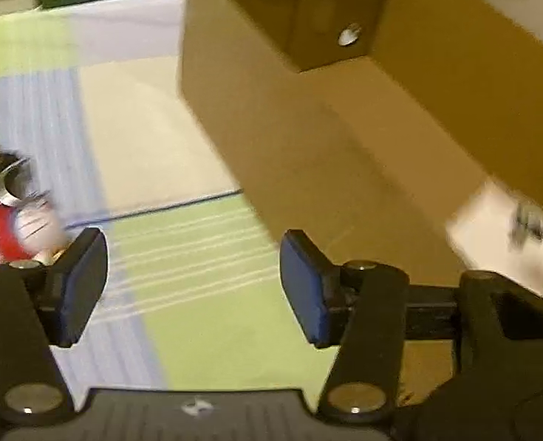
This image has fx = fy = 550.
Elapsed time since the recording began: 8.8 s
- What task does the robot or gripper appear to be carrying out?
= Possibly placing items into a box
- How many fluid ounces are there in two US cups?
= There are 16 US fluid ounces in two US cups.
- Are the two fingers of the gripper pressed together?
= No, there is an open gap between the two fingers.
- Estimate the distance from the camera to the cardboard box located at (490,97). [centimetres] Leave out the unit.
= 43
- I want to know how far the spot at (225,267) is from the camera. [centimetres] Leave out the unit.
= 36
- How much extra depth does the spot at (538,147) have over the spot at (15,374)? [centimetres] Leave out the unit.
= 34
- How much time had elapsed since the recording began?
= The elapsed time was 8.8 s.
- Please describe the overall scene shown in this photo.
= A dark two-fingered gripper with blue pads is seen from above a surface covered by a cloth patterned in pale green, blue and cream. A brown cardboard box stands open on the right, with a small shiny item and something white partly visible inside it. On the left, a blurry object with red, white and black parts lies on the cloth.
